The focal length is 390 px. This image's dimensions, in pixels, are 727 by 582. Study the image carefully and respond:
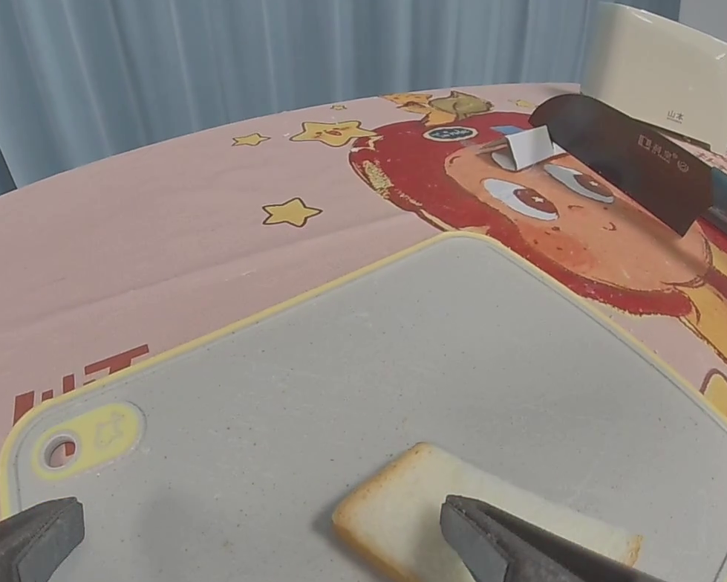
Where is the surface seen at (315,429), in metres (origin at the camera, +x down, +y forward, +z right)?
(0.047, 0.126, -0.015)

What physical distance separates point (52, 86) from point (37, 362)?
79.4 centimetres

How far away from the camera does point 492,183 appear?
295 mm

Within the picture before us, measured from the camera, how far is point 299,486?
0.110m

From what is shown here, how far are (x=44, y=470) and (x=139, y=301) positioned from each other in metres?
0.095

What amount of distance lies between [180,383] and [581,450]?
150 millimetres

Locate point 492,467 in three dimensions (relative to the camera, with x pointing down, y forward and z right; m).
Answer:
(0.056, 0.122, 0.044)

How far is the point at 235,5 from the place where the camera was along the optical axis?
0.711 meters

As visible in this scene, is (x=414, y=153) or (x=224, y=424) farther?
(x=414, y=153)

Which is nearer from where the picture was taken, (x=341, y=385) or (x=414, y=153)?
(x=341, y=385)

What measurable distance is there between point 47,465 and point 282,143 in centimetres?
32.3

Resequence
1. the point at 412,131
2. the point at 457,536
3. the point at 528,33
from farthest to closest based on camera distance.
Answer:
the point at 528,33, the point at 412,131, the point at 457,536

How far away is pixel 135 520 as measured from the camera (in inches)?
3.63

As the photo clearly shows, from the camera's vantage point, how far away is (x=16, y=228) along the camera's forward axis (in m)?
0.228

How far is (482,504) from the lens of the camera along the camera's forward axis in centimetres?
8.9

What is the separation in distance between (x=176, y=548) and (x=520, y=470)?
11.1 centimetres

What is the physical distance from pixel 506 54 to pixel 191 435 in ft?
5.105

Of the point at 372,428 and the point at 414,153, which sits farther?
the point at 414,153

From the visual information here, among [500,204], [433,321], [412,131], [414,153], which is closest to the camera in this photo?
[433,321]

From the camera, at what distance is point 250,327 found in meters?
0.161

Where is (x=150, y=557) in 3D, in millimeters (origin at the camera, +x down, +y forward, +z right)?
(78, 85, -57)

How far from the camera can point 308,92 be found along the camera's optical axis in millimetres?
935

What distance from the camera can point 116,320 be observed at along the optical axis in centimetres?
15.9
